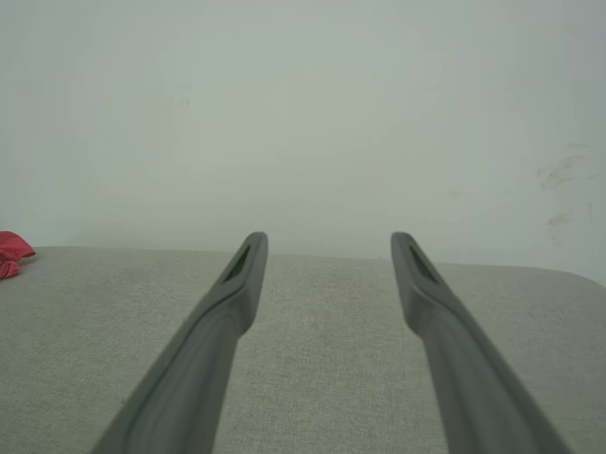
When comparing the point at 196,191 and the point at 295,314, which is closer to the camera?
the point at 295,314

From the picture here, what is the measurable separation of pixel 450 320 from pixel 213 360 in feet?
0.183

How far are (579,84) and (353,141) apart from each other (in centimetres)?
40.5

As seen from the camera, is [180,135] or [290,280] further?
[180,135]

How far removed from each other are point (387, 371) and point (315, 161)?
444mm

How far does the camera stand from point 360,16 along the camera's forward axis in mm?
522

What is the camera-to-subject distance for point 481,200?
586 mm

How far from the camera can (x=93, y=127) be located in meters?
0.700

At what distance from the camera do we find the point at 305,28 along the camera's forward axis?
54.7 cm

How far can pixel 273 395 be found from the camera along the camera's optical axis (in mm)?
261

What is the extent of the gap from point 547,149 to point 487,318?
39.8 centimetres

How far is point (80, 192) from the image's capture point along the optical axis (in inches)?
30.30

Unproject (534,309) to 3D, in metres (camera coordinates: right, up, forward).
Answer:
(0.279, -0.100, 0.348)

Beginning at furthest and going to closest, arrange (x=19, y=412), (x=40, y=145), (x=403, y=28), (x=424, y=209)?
(x=40, y=145) → (x=424, y=209) → (x=403, y=28) → (x=19, y=412)

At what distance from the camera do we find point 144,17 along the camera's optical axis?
1.958ft

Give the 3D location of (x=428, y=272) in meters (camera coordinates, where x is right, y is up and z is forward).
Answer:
(0.036, -0.013, 0.087)

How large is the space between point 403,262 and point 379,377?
222 mm

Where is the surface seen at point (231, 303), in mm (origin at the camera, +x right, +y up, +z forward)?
(-19, -20, 83)

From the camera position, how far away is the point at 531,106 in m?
0.514

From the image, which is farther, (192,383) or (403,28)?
(403,28)

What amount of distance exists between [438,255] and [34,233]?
3.374 feet

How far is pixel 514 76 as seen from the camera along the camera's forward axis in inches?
19.82

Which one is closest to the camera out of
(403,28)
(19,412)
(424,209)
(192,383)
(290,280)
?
(192,383)
